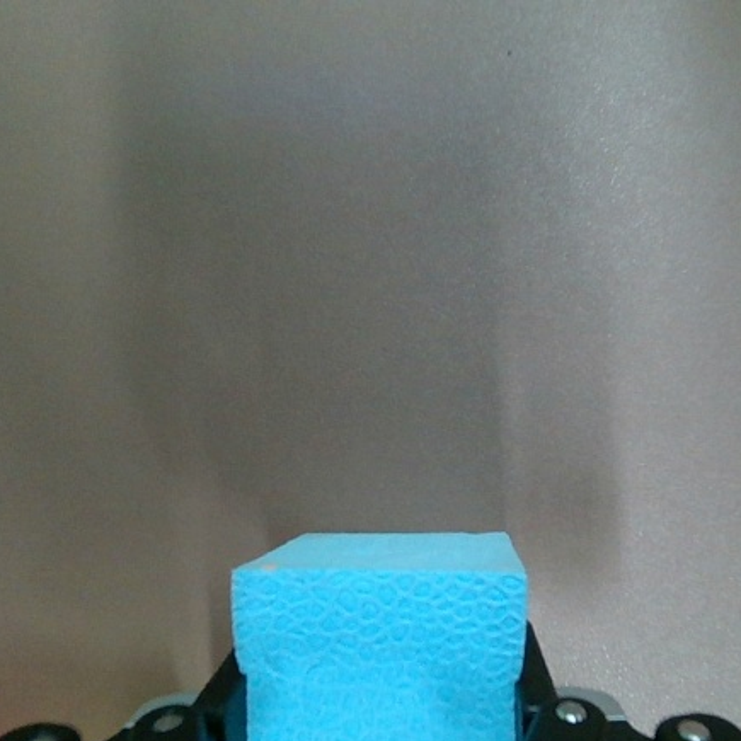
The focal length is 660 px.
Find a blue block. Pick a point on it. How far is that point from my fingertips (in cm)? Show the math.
Where the fingertips would meet: pixel (390, 651), depth ≈ 16.4 cm
Blue block: pixel (379, 643), depth ≈ 12.8 cm
Forward = object depth - fingertip depth = 12.8 - 16.4 = -3.6 cm
Right of the fingertips ≈ 0.0 cm
Down from the fingertips ≈ -1.5 cm
Total distance = √(forward² + right² + down²) = √((-3.6)² + 0.0² + (-1.5)²) = 3.9 cm
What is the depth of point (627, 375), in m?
0.18
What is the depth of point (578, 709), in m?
0.11
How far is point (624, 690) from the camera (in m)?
0.18
